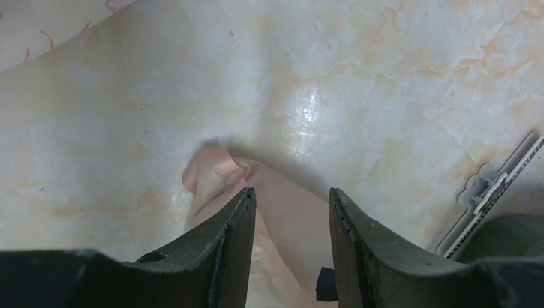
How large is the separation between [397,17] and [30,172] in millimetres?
248

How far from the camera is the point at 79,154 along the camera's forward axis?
0.643ft

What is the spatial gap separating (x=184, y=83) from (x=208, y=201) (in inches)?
3.13

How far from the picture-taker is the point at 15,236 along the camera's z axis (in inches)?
8.02

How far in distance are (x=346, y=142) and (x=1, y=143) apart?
8.29 inches

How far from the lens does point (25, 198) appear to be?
19.8 cm

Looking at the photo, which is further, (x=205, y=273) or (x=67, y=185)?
(x=67, y=185)

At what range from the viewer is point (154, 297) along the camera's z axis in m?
0.047

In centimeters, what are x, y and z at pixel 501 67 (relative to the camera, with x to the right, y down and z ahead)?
(18.9, -7.2, 25.3)

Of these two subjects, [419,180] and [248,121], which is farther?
[419,180]

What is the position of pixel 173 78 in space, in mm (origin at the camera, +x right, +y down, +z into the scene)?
(-57, -45, 194)

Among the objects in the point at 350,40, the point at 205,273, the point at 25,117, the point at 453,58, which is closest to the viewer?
the point at 205,273

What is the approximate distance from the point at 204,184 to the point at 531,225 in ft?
0.984

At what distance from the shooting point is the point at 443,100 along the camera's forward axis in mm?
250

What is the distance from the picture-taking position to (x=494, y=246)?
29.3 cm

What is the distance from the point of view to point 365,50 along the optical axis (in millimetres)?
218

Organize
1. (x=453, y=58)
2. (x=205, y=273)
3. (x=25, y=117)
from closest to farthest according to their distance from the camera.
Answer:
(x=205, y=273)
(x=25, y=117)
(x=453, y=58)

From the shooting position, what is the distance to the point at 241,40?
0.644 ft

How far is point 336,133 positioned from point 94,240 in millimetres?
179

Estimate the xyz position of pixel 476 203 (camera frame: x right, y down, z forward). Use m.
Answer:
(0.195, 0.047, 0.296)

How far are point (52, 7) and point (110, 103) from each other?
0.189 feet

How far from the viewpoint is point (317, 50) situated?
210 mm

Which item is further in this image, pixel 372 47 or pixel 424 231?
pixel 424 231
